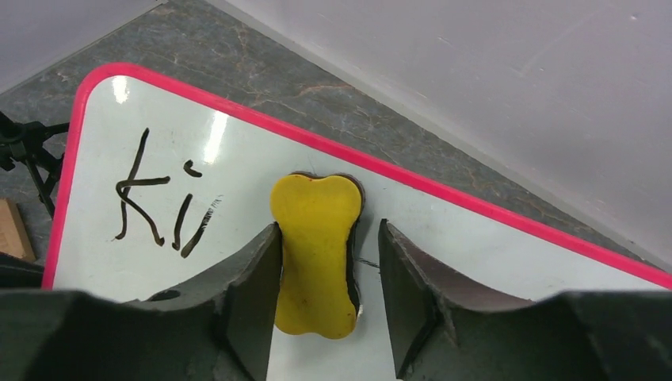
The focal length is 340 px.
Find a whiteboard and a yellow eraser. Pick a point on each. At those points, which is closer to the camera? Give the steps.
Whiteboard: at (246, 148), depth ≈ 15.6 cm
Yellow eraser: at (315, 204), depth ≈ 13.6 cm
Compare the depths: 13.6 < 15.6
Answer: yellow eraser
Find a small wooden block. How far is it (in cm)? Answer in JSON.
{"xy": [15, 244], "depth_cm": 32.4}
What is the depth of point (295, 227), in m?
0.137
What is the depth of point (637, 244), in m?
0.405
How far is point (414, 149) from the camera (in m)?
0.433
